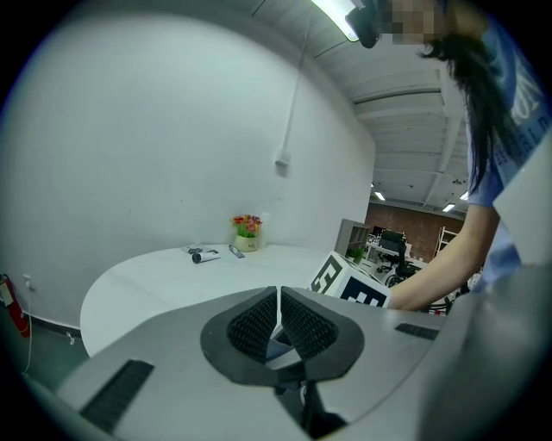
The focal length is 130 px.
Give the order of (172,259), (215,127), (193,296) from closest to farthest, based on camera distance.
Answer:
1. (193,296)
2. (172,259)
3. (215,127)

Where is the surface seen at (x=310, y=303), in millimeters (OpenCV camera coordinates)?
(22, 55, 78)

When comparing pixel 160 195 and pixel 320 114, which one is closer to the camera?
pixel 160 195

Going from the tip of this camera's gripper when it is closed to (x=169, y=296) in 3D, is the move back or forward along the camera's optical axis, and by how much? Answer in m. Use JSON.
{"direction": "forward", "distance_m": 0.145}

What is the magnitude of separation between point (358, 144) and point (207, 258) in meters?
2.028

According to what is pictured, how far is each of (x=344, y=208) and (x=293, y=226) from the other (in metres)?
0.827

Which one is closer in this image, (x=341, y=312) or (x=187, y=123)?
(x=341, y=312)

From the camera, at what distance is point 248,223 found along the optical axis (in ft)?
2.061

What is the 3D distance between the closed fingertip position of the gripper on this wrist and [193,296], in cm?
33.1

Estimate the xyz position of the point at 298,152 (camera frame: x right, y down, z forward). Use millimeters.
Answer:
(154, -517, 877)

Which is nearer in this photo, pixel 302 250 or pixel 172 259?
pixel 172 259

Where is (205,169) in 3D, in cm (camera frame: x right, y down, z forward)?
(-35.4, -26.4, 56.9)

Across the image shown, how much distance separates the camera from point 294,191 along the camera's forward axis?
0.929 meters

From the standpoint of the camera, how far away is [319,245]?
4.172ft

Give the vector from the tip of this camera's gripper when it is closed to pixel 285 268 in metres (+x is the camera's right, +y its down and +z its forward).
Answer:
(0.026, 0.158, 0.471)

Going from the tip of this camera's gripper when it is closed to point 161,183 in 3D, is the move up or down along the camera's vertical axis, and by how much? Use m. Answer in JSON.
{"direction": "up", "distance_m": 0.230}

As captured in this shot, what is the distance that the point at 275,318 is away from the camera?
98mm

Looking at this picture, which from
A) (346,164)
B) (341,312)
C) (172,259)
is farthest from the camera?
(346,164)

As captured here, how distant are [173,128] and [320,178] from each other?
1.071m

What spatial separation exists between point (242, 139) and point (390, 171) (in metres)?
3.754

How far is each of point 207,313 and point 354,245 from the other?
1872mm

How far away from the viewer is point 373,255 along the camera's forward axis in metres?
3.364

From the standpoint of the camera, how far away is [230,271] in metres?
0.460

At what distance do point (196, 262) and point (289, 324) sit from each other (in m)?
0.481

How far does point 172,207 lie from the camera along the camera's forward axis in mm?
512

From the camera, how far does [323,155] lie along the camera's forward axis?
1.042 m

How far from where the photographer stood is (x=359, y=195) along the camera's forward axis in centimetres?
164.9
